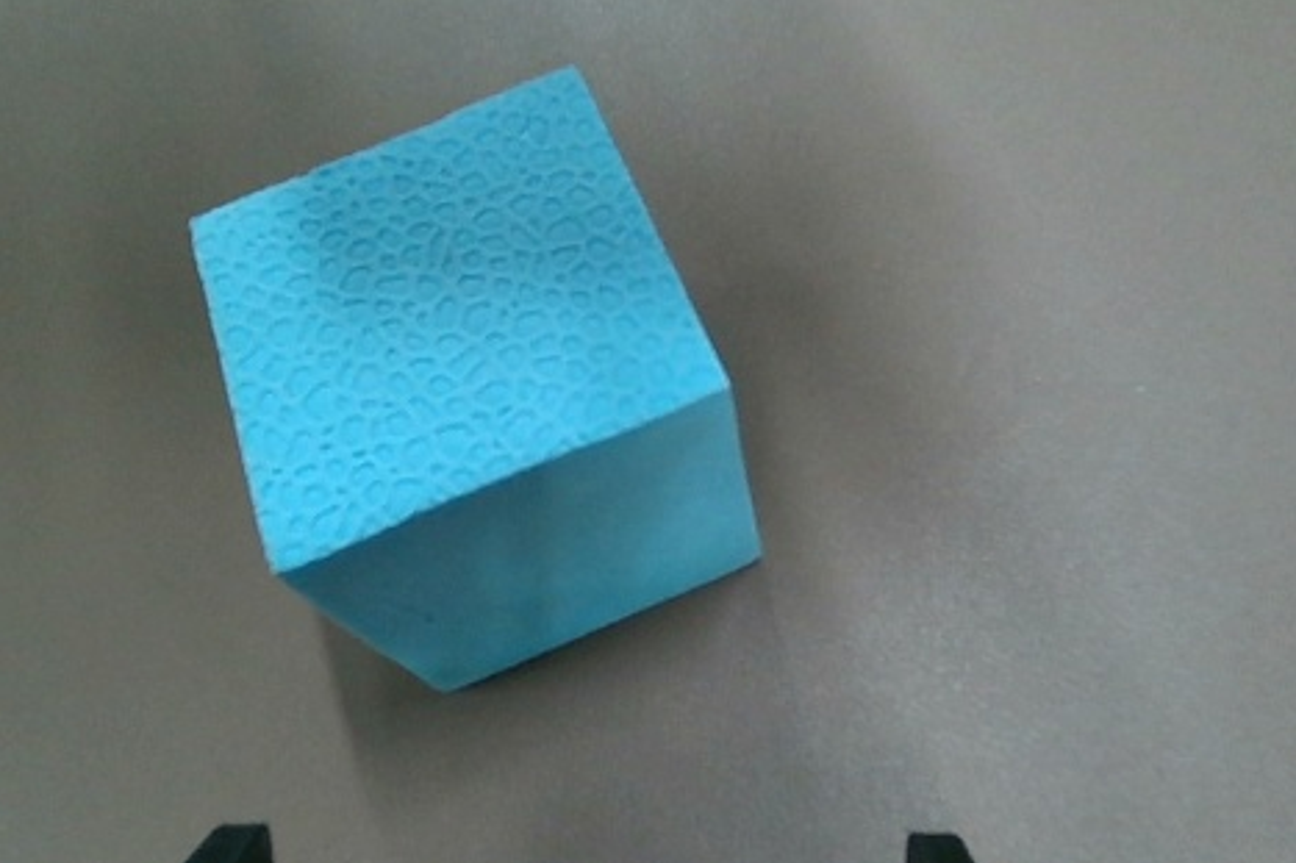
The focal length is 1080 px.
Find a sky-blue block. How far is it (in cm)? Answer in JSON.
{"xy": [481, 389], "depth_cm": 13.7}
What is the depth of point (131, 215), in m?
0.24
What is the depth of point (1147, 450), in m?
0.19
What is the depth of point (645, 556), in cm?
16.7
